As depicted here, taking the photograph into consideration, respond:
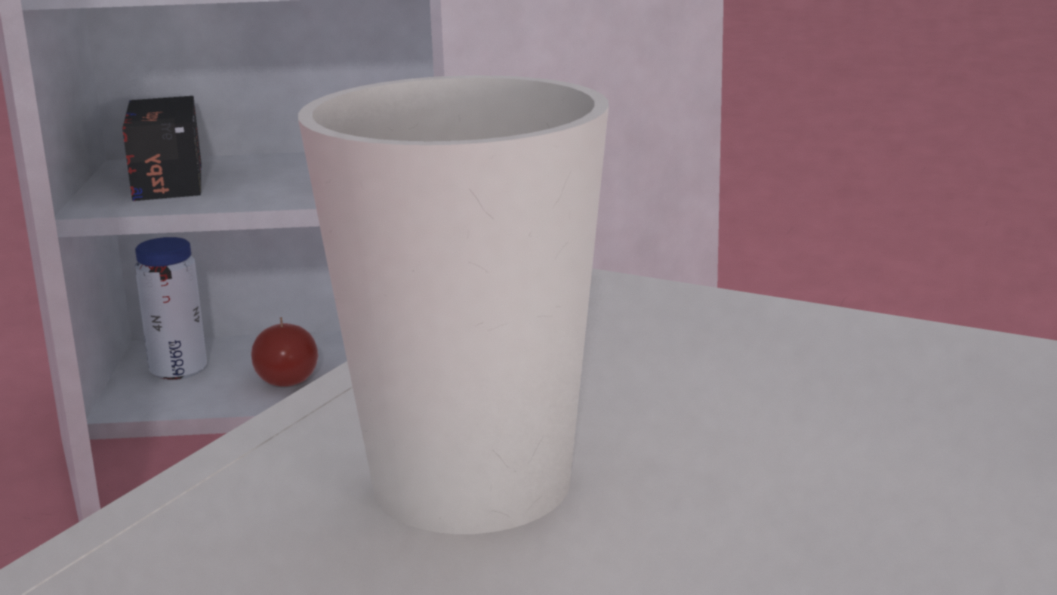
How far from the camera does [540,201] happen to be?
0.906 feet

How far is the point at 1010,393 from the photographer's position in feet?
1.206

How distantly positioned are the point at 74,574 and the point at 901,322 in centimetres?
24.9

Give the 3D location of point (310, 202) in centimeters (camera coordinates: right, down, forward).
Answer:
(-20.8, -9.0, 130.8)

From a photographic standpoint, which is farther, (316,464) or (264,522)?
(316,464)

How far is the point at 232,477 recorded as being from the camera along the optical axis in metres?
0.335

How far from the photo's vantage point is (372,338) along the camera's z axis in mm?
291

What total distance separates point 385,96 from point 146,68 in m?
1.205

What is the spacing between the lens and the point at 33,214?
96.9 cm

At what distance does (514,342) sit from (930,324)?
7.01 inches

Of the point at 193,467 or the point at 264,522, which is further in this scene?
the point at 193,467

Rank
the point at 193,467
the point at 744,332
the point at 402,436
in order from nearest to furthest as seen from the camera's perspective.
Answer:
the point at 402,436 < the point at 193,467 < the point at 744,332

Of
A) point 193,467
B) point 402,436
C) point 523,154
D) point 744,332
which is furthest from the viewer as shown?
point 744,332

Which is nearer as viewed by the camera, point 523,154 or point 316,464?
point 523,154

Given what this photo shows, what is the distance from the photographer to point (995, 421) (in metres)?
0.352

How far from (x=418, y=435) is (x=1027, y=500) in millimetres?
140

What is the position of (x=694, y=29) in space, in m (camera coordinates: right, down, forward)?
(0.147, -0.237, 1.213)

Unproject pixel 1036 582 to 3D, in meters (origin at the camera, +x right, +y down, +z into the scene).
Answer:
(0.104, 0.059, 0.282)

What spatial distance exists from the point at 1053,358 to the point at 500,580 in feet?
0.619

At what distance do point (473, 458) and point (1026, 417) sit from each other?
15.1 cm

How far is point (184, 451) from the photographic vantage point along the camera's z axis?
133.0cm

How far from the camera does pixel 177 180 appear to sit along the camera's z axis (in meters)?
1.332

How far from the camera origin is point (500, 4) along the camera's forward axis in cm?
106.8
